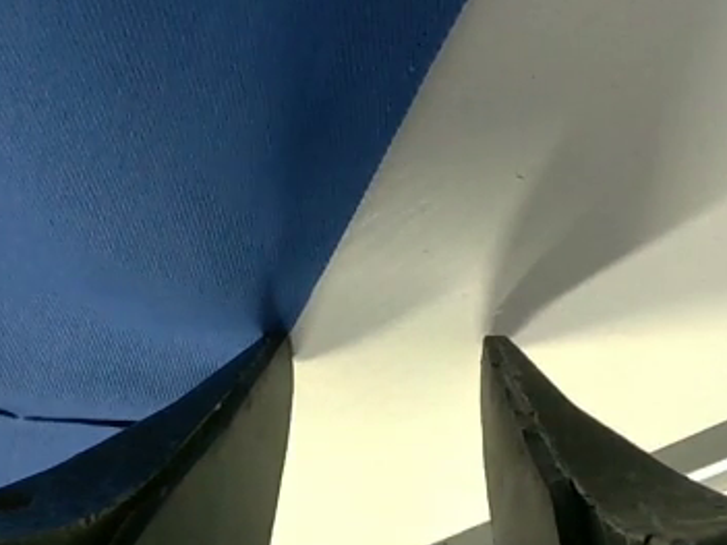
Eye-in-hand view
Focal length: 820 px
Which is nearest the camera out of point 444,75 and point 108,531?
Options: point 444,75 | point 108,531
point 108,531
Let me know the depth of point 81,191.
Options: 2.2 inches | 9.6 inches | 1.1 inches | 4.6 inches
4.6 inches
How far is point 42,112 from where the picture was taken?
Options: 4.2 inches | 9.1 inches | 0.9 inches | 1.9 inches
4.2 inches
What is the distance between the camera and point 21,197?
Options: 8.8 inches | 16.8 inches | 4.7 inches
4.7 inches
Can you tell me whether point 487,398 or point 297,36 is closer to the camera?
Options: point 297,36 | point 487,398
point 297,36
